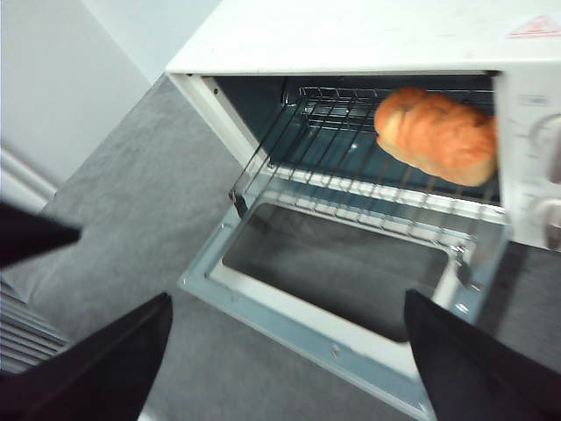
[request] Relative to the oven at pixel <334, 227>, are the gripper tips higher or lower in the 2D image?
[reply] Lower
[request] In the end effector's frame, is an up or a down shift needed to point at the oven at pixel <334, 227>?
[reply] Down
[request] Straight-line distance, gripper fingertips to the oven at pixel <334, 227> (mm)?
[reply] 326 mm
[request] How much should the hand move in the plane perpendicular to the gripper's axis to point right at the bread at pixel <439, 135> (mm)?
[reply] Right by 109 mm; up by 18 mm
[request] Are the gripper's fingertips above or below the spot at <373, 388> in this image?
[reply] Above
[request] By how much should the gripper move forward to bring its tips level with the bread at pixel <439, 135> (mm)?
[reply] 182 mm
